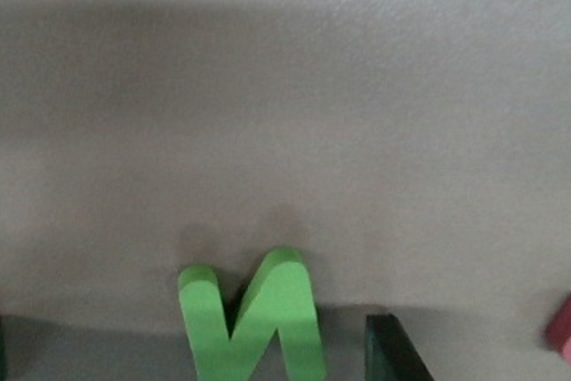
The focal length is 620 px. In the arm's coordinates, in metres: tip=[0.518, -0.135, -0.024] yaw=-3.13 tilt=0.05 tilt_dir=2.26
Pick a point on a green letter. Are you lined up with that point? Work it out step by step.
Green letter: at (250, 325)
Going straight down, the gripper lands at: (184, 328)
Error right in the picture ~ 0.015 m
Error up in the picture ~ 0.014 m
Picture right, in the arm's axes = (cos(yaw), sin(yaw)) = (cos(-3.13), sin(-3.13)) = (-1.000, -0.012)
Picture up, in the arm's axes = (-sin(yaw), cos(yaw)) = (0.012, -1.000)
Move = error right * picture right + error up * picture up = 0.015 * (-1.000, -0.012) + 0.014 * (0.012, -1.000) = (-0.015, -0.014) m
Target = tip + move = (0.518, -0.135) + (-0.015, -0.014) = (0.503, -0.149) m
Length of the move = sqrt((-0.015)**2 + (-0.014)**2) = 0.021 m
Lined up (within 0.02 m)? 0.021 >= 0.02, so no
